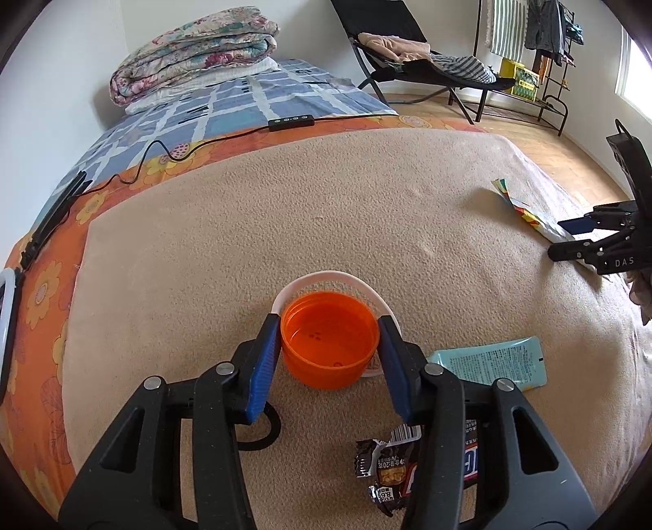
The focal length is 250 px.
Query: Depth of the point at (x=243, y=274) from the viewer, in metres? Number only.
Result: 0.160
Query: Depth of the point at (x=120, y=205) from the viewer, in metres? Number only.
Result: 0.211
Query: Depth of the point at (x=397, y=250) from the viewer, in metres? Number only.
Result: 0.173
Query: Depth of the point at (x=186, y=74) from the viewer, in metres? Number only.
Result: 0.676
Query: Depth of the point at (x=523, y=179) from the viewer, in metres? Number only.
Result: 0.254
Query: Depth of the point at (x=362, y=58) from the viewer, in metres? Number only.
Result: 0.922
